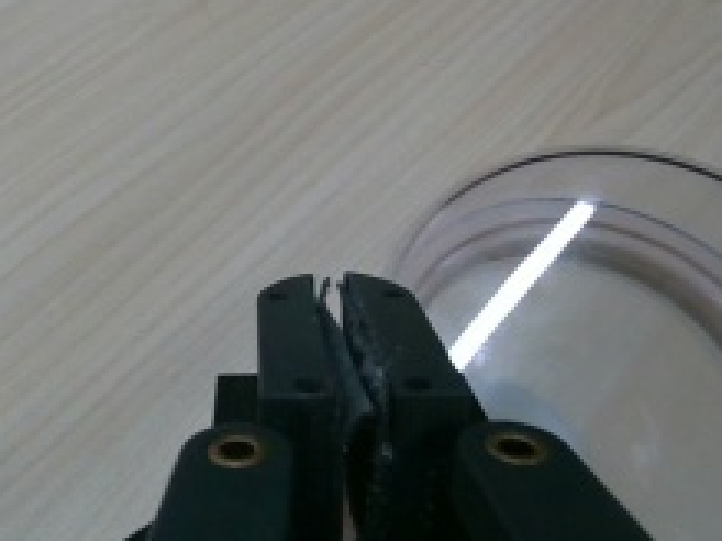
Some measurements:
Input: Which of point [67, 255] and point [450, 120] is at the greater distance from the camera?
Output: I think point [450, 120].
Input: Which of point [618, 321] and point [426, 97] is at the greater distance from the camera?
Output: I think point [426, 97].
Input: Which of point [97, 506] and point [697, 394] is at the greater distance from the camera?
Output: I think point [697, 394].
